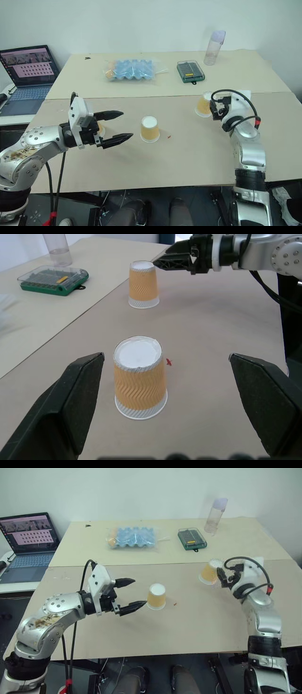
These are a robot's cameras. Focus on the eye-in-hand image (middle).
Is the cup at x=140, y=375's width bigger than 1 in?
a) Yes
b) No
a
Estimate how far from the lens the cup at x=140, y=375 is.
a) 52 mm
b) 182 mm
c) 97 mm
b
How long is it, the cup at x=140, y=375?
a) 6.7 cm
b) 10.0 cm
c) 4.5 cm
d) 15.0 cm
b
